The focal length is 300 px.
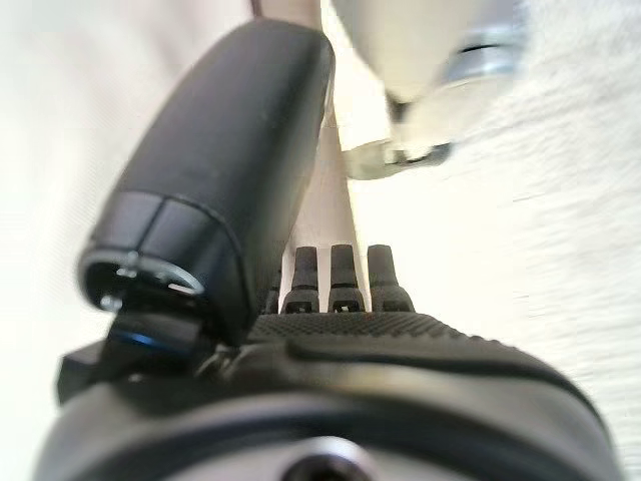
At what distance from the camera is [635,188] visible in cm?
49.9

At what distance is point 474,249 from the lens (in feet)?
1.95

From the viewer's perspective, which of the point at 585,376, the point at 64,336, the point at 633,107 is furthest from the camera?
the point at 585,376

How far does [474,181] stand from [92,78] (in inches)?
24.12

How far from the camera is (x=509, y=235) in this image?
1.868ft

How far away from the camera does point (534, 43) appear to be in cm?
53.0

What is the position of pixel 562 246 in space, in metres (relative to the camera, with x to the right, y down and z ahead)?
(0.478, 0.013, 0.543)

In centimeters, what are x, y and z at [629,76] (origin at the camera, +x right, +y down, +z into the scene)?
(55.7, -27.1, 48.9)

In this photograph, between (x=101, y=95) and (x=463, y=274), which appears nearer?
(x=101, y=95)

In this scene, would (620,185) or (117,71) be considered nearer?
(117,71)

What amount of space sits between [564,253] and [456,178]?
228mm

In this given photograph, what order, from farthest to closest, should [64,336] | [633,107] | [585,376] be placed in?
[585,376] > [633,107] > [64,336]

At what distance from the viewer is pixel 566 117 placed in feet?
1.72

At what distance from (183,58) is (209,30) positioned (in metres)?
0.06

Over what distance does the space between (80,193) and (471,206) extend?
61.9cm

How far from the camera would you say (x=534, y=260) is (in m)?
0.56

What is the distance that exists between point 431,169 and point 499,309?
1.025 feet

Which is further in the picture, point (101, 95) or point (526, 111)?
point (526, 111)

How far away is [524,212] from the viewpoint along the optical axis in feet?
1.83

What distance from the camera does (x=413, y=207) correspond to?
2.038 ft

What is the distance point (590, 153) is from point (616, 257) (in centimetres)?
18.5

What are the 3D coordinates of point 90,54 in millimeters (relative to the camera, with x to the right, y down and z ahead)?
(-209, -188, 307)

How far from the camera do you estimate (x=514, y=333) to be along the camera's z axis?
636 mm
